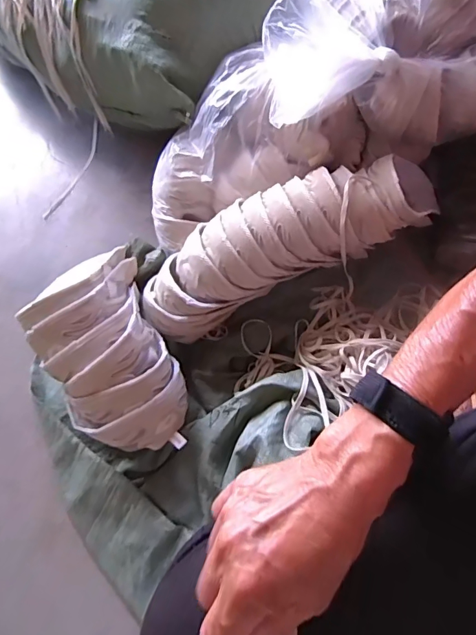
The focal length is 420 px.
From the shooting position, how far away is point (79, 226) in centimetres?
98.1

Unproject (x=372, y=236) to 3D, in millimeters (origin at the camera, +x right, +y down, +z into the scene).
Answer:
(233, -140, 696)

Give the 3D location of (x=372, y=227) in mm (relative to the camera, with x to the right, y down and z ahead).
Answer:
(229, -154, 681)

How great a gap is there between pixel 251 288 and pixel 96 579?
483mm

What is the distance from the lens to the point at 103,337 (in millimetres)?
673

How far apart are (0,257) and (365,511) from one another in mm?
944

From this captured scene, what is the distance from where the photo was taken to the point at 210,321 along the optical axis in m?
0.748

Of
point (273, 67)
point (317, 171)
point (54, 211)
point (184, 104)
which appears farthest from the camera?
point (54, 211)

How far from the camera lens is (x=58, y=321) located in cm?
66.6

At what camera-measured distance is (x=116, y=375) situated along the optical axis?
0.671m

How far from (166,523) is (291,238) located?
1.511 ft

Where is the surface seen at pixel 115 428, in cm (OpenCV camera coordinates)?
(-17.0, 15.0, 67.4)

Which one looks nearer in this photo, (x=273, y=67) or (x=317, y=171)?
(x=273, y=67)

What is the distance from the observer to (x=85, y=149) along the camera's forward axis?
3.501 feet

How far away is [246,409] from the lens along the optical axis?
68.4 centimetres

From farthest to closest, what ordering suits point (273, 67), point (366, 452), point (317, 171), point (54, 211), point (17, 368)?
1. point (54, 211)
2. point (17, 368)
3. point (317, 171)
4. point (273, 67)
5. point (366, 452)

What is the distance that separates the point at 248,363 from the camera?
77.8cm

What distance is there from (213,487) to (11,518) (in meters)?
0.310

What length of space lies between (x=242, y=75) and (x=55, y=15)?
394mm

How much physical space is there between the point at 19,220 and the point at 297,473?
953mm

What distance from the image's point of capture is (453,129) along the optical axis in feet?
2.303

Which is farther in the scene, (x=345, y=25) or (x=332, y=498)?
(x=345, y=25)

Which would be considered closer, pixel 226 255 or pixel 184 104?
pixel 226 255
